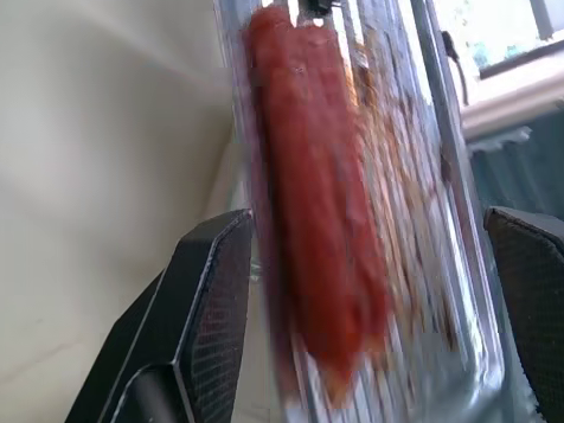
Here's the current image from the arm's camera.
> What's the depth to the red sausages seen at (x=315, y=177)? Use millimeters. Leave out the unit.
109
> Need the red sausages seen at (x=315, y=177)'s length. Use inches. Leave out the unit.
3.6
